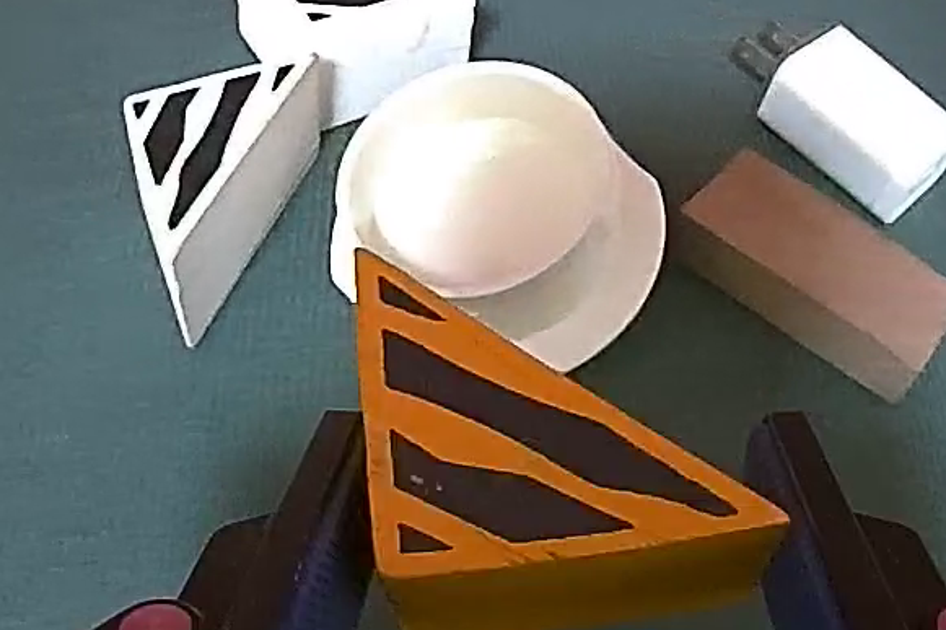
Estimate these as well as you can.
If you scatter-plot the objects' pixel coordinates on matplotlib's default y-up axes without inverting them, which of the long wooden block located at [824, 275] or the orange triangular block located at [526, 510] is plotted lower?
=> The long wooden block.
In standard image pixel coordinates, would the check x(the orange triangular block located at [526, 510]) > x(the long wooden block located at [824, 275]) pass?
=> No.
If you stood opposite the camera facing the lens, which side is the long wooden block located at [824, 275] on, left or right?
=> Left.
